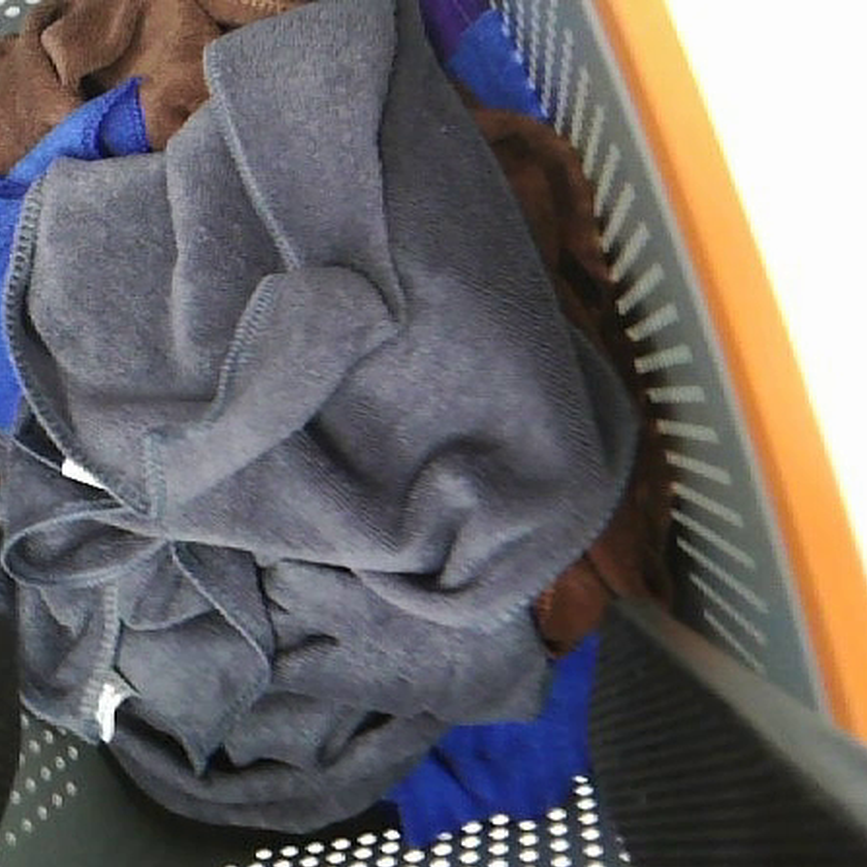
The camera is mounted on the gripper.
**Question:** Robot, how far forward along the approach axis is the dark grey towel at x=289, y=330 from your fingertips?
[1] 0.07 meters
[2] 0.15 meters
**Answer:** [2] 0.15 meters

